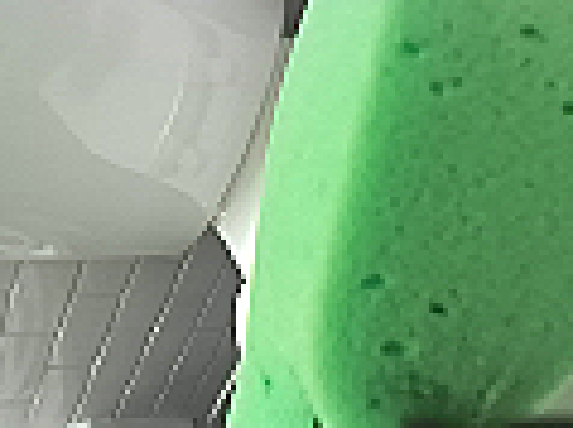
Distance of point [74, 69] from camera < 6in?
no
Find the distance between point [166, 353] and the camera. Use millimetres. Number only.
826
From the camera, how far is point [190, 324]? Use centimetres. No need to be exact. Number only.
82
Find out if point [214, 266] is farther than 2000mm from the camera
no
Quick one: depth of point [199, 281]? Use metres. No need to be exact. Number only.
0.77
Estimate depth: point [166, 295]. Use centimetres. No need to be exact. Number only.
75
